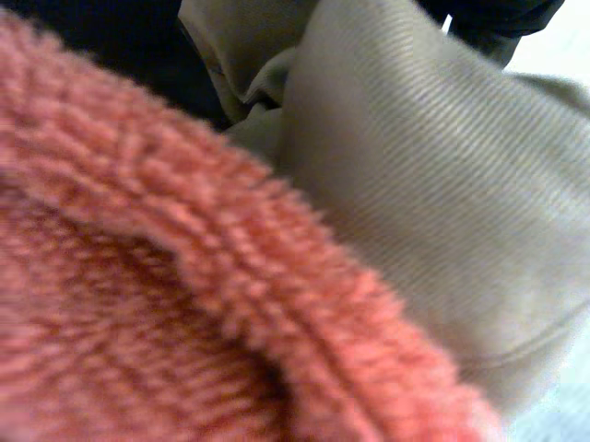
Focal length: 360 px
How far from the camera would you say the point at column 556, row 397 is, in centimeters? Close to 44.1 centimeters.
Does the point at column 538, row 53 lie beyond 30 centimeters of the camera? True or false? true
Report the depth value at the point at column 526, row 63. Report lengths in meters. The point at column 526, row 63 sits about 0.515 meters away.
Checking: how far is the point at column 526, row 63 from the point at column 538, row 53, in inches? About 0.8 inches.
